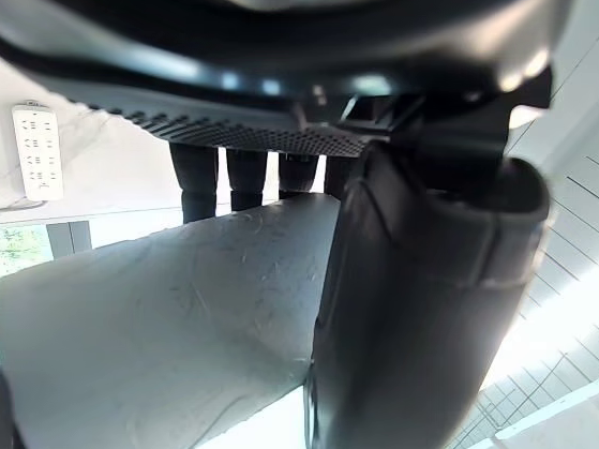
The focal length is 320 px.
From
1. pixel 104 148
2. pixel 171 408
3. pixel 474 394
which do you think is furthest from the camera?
pixel 104 148

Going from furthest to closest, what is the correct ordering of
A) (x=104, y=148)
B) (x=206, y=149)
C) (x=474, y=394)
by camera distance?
(x=104, y=148)
(x=206, y=149)
(x=474, y=394)

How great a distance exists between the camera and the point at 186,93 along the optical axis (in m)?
0.069

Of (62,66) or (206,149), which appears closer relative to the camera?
(62,66)

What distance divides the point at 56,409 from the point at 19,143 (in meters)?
0.800

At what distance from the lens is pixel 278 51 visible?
2.34 inches

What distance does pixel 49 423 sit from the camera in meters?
0.076

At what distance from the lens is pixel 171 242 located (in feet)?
0.356

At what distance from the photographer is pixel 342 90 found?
0.208 feet

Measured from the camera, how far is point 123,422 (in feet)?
0.262

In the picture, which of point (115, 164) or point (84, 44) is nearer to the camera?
point (84, 44)

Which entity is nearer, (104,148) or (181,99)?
(181,99)

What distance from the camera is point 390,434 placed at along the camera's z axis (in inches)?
2.59

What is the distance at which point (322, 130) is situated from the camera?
0.080 meters

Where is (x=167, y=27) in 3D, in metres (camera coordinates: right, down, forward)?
(-0.023, -0.035, 0.059)

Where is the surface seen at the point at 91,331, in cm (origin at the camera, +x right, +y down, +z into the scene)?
(-5.6, 2.9, 8.8)

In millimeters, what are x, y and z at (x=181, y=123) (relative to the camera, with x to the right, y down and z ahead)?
(-30, -26, 85)

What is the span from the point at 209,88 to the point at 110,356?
7.3 cm

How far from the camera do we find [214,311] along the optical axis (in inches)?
3.85

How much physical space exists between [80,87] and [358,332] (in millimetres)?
74

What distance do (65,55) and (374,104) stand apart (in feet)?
0.195

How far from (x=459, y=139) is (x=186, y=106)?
0.184ft
